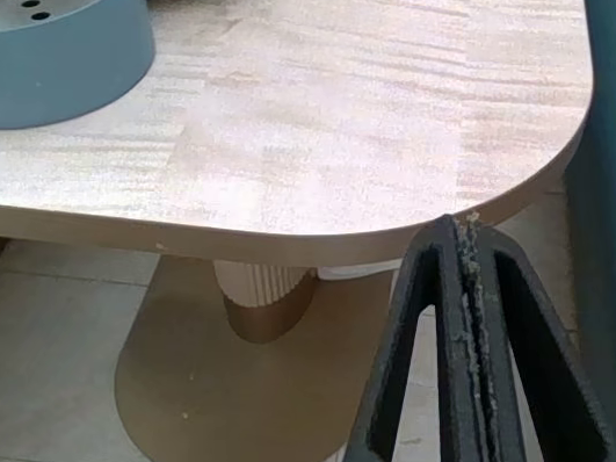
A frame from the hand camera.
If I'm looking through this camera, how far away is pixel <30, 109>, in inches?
14.5 inches

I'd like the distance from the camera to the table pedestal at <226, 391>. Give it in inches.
43.9 inches

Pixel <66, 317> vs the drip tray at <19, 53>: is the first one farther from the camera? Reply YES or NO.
YES

